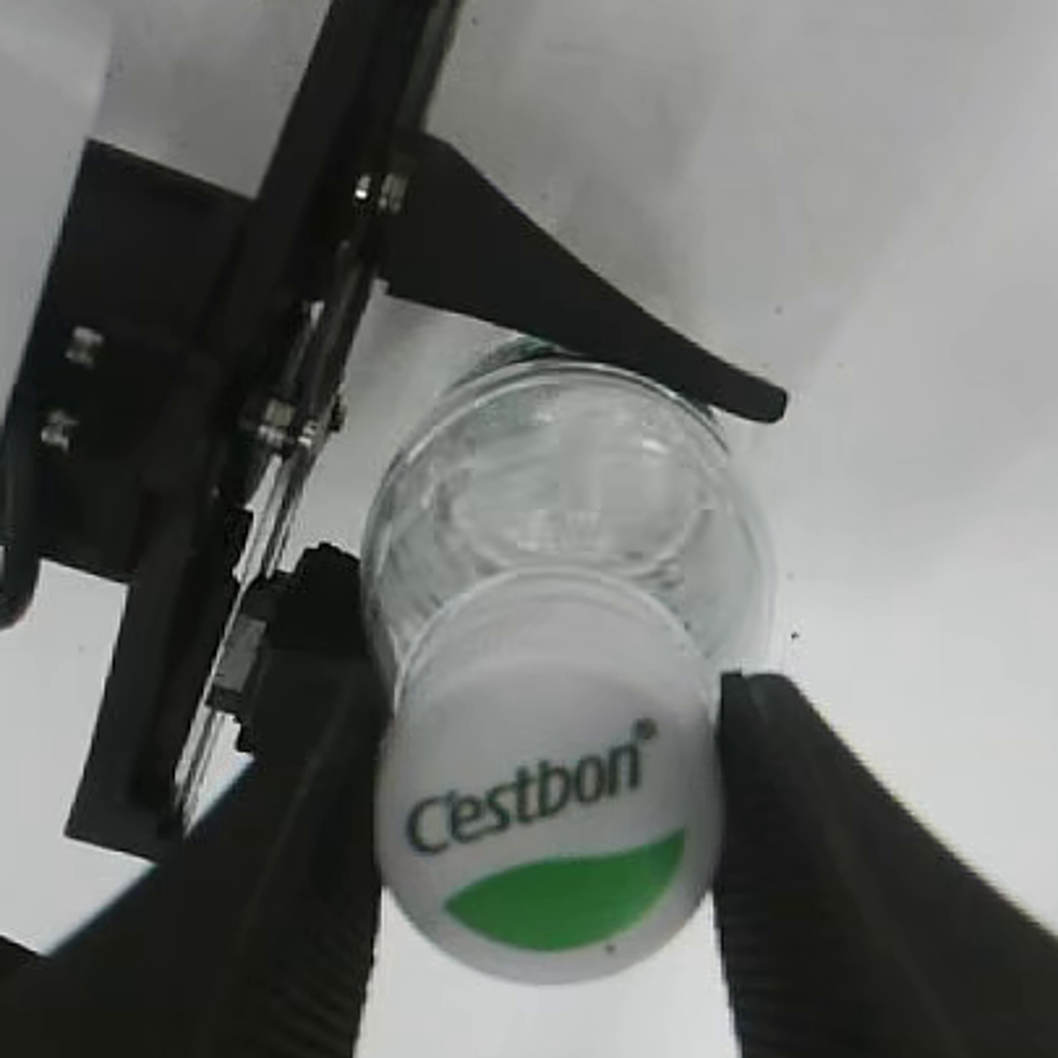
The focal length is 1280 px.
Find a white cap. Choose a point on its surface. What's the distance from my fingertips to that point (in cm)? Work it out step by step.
Where the fingertips would meet: pixel (553, 772), depth ≈ 12.1 cm
White cap: pixel (549, 779), depth ≈ 11.6 cm
Ahead = object depth - fingertip depth = 11.6 - 12.1 = -0.5 cm
Right of the fingertips ≈ 0.0 cm
Down from the fingertips ≈ 0.0 cm
Total distance = √(ahead² + right² + down²) = √((-0.5)² + 0.0² + 0.0²) = 0.5 cm
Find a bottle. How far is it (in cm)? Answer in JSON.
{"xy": [515, 824], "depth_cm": 11.6}
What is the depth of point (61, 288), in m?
0.189
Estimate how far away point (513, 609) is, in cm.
12.4
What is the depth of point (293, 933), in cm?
8.7
